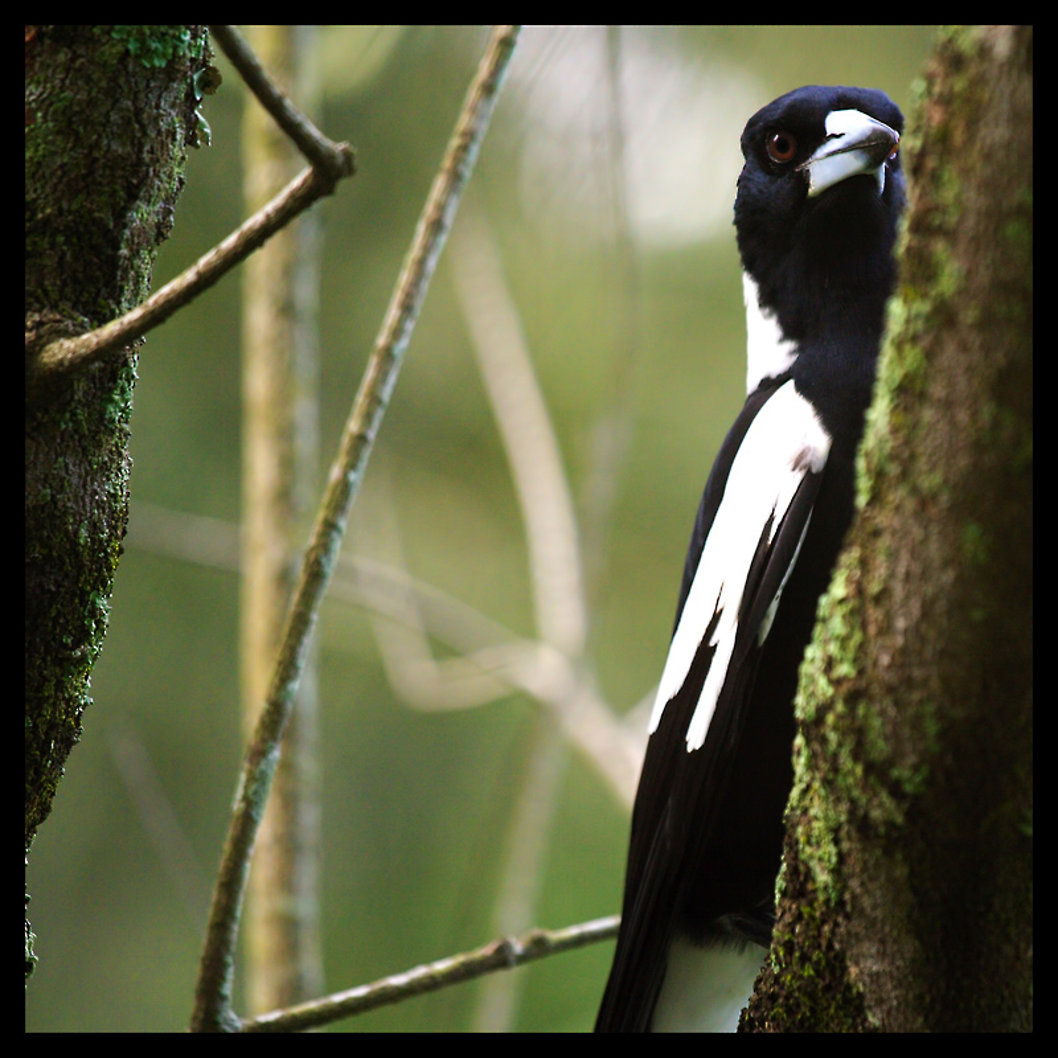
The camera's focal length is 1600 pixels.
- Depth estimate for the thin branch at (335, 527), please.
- ~48.0 centimetres
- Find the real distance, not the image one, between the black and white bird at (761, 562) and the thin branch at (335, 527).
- ~13.2 centimetres
